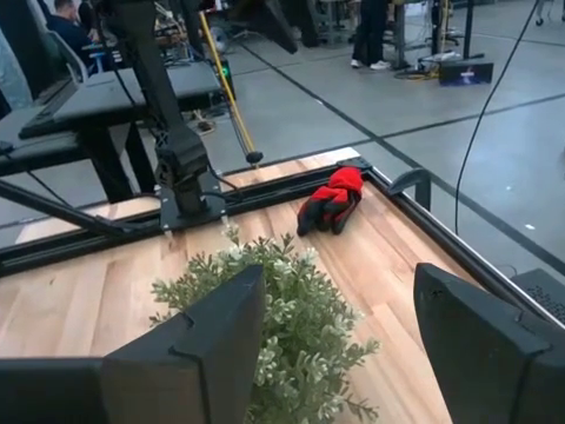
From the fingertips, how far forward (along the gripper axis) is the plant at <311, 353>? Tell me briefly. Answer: The approach-axis offset between the TCP and the plant at <311, 353> is 12.4 cm.
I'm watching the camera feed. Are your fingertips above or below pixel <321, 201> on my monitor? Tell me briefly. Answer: In the shot, the fingertips are below pixel <321, 201>.
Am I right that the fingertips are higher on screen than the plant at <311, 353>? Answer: Yes.
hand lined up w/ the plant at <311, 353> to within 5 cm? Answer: no
